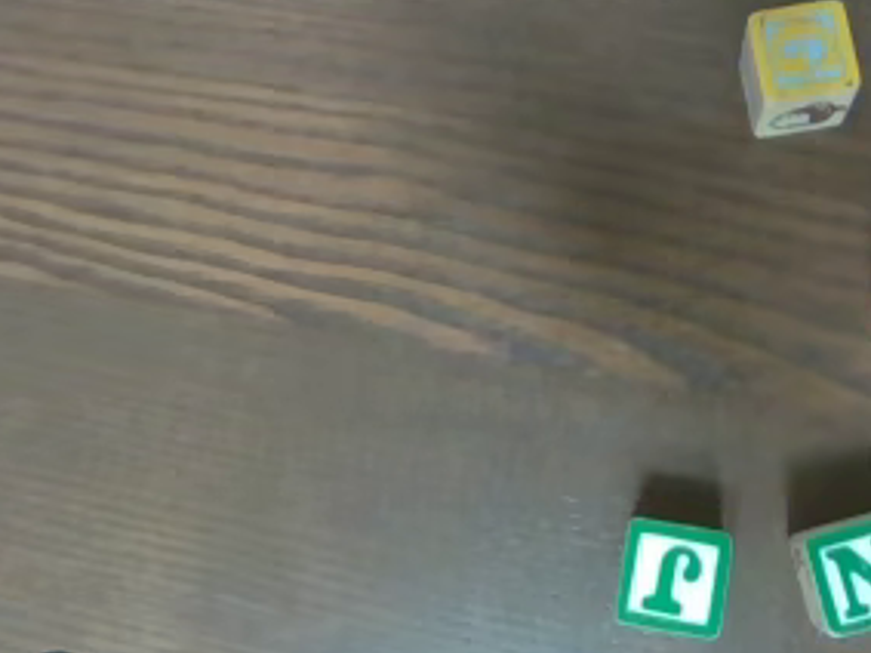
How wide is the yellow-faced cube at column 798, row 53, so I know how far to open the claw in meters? 0.035 m
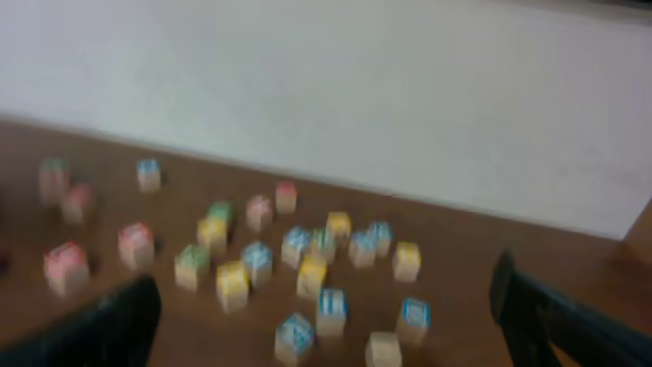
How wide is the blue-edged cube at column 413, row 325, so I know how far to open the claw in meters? 0.034 m
